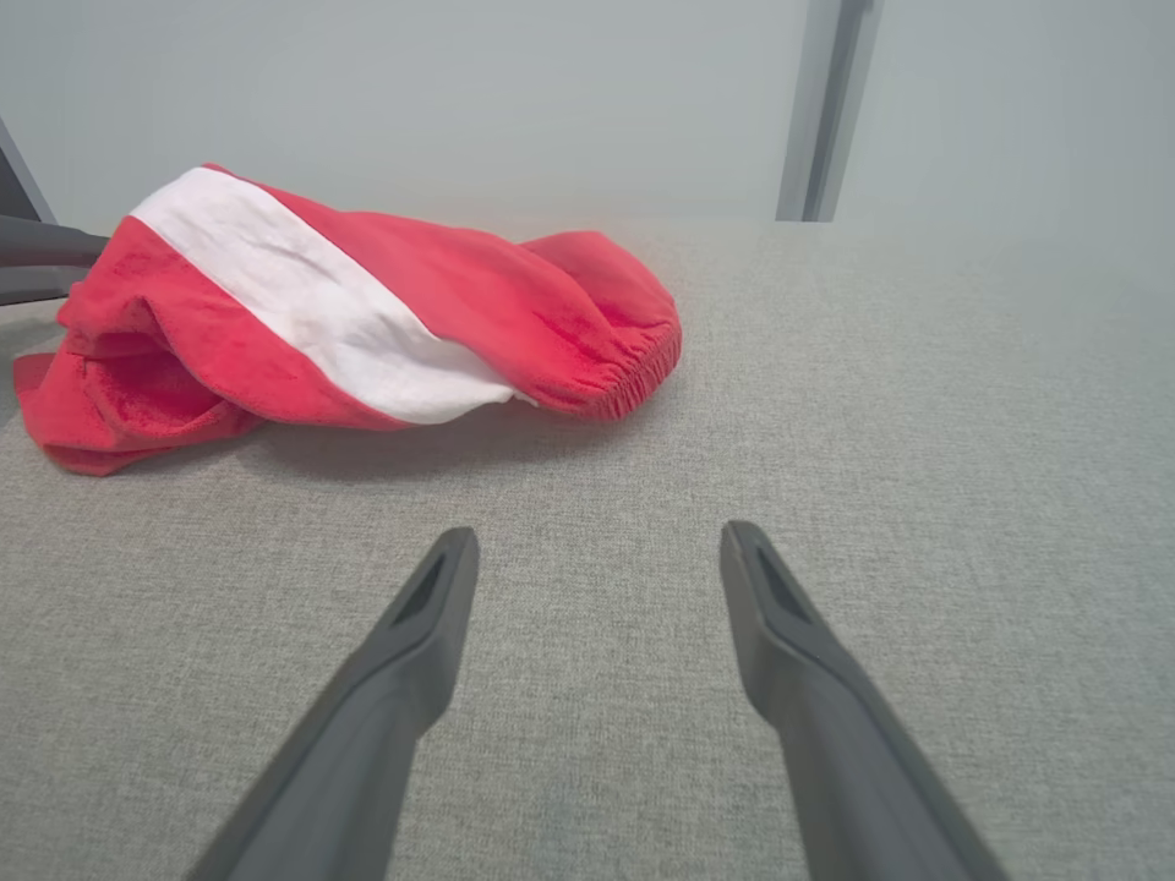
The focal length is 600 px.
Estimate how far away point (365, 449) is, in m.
0.233
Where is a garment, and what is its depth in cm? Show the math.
Position in the image: (267, 307)
Edge pixels: (68, 330), (643, 266)
Apparent span = sqrt((643 - 68)^2 + (330 - 266)^2) = 579 px
Physical span: about 21.0 cm
Depth = focal length * physical span / apparent span = 600 * 21.0 / 579 = 21.8 cm
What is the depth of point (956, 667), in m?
0.172
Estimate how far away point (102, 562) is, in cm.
20.0
